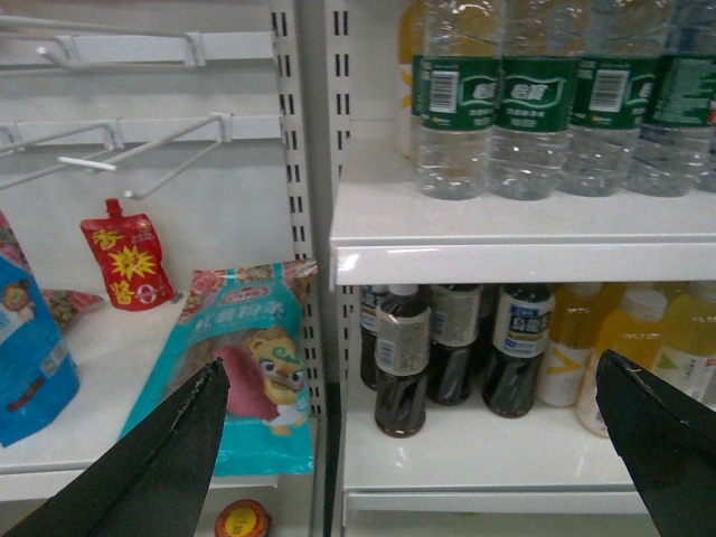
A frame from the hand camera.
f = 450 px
Which is farther from the spot the photo was taken from, the surface at 464,367 or the surface at 601,94?
1) the surface at 601,94
2) the surface at 464,367
2
From this vantage point, how far off is the surface at 94,323?
1) 35.4 cm
2) 66.5 cm
3) 124.8 cm
2
Okay, the surface at 632,345 versus the surface at 186,264: which one's closer to the camera?
1) the surface at 632,345
2) the surface at 186,264
1
